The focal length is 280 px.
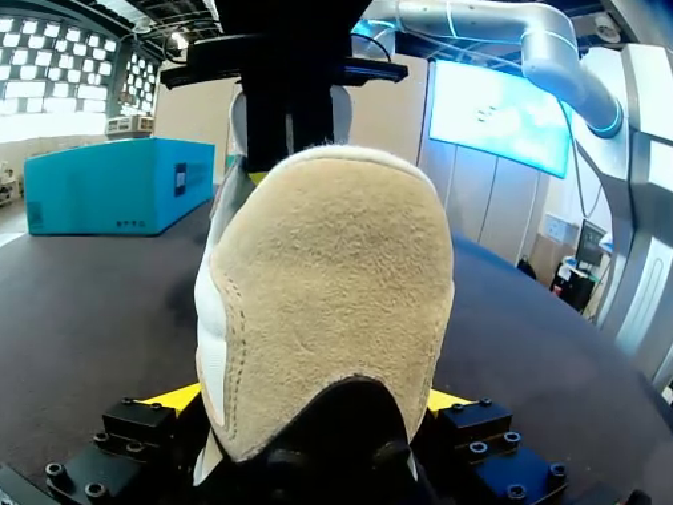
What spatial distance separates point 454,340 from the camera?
215 mm

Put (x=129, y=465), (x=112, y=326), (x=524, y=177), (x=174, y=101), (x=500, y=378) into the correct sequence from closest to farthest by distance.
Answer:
(x=129, y=465), (x=112, y=326), (x=500, y=378), (x=174, y=101), (x=524, y=177)

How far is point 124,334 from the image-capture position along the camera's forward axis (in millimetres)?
148

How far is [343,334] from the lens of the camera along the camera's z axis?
0.198 feet

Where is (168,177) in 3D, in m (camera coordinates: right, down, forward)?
(-0.247, -0.119, 0.356)

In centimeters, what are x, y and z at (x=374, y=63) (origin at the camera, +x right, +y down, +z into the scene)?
(2.5, -11.1, 13.6)

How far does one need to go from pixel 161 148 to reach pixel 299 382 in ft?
1.28

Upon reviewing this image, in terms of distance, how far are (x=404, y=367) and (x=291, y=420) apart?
0.03 metres

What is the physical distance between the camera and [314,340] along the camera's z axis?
5.9cm

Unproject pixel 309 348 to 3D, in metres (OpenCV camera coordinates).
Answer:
(-0.006, 0.021, 0.059)

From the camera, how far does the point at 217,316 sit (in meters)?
0.06

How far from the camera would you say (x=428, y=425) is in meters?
0.08

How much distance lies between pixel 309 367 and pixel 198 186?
57.2 centimetres

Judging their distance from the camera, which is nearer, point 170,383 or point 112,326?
point 170,383

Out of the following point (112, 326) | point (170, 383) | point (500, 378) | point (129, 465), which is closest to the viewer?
point (129, 465)

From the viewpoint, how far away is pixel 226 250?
0.06 metres

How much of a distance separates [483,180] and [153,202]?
2.55 metres

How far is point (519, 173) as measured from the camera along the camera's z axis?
219.7cm

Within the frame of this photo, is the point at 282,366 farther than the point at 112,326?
No

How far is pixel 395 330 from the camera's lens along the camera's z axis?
0.208 ft

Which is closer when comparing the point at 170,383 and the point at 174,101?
the point at 170,383

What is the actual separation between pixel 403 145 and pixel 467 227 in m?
0.94

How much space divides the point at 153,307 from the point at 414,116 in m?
2.29
